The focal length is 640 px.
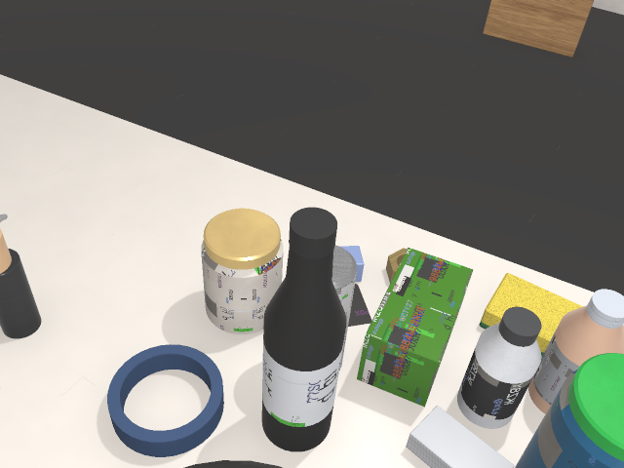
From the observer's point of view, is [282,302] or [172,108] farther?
[172,108]

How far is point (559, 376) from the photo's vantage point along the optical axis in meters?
0.543

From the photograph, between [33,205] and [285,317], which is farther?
[33,205]

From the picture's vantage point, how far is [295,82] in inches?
86.59

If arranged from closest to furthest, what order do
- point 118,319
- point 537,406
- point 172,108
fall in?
point 537,406
point 118,319
point 172,108

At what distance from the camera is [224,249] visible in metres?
0.555

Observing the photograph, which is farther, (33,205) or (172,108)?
(172,108)

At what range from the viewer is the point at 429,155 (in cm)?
193.0

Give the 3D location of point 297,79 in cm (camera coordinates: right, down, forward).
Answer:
(-4.9, -53.6, 221.5)

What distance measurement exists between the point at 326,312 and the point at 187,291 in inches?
10.34

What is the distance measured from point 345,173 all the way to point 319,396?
139.1 centimetres

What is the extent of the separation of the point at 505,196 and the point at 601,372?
4.707 ft

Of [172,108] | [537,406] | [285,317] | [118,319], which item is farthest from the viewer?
[172,108]

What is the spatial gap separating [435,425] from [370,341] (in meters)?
0.087

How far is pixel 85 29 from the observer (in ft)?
7.825

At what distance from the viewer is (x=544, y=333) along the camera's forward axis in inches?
23.98

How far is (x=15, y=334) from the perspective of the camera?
595 mm

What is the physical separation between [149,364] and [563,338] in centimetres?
35.6

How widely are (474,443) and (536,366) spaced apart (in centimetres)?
8.2

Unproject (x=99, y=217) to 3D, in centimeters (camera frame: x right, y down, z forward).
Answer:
(-24.2, -1.8, 72.9)

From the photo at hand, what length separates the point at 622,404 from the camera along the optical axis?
414 millimetres

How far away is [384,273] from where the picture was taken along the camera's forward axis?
27.29 inches

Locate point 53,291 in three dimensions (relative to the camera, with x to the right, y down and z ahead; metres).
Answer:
(-0.262, 0.058, 0.645)
